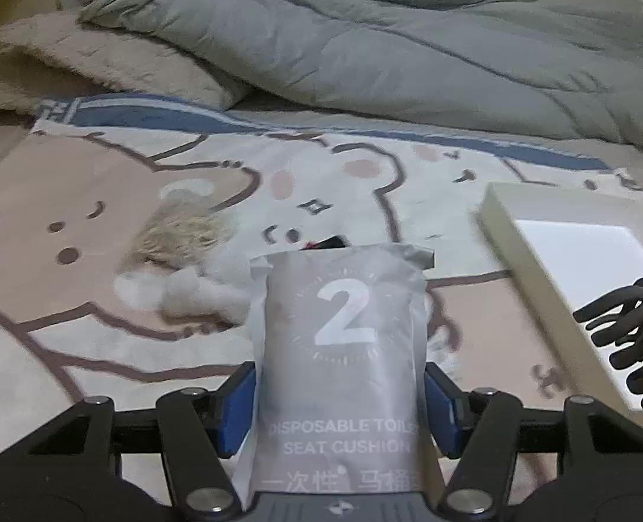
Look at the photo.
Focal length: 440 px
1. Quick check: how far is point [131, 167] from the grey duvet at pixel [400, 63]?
0.504 m
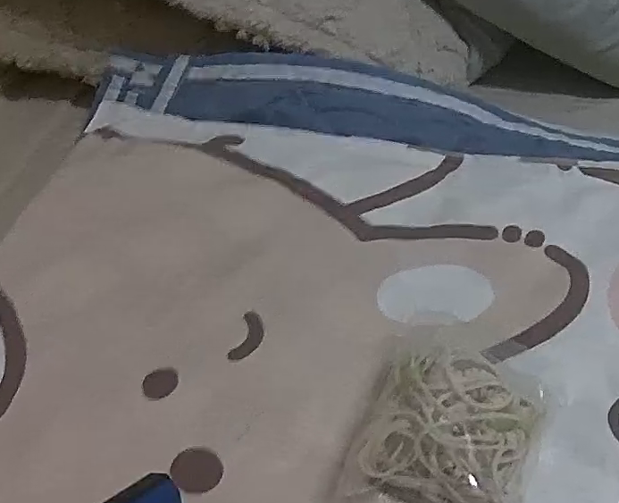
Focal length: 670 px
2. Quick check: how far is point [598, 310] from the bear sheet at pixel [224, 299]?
0.214 m
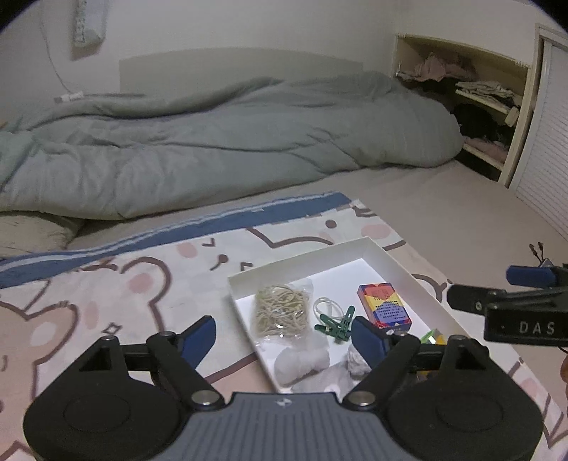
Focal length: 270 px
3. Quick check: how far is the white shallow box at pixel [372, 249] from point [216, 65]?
0.976 m
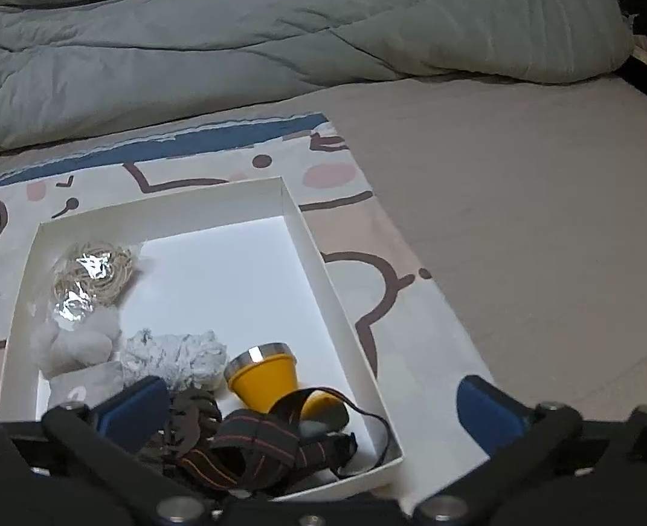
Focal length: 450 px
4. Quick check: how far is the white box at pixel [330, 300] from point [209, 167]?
0.289 m
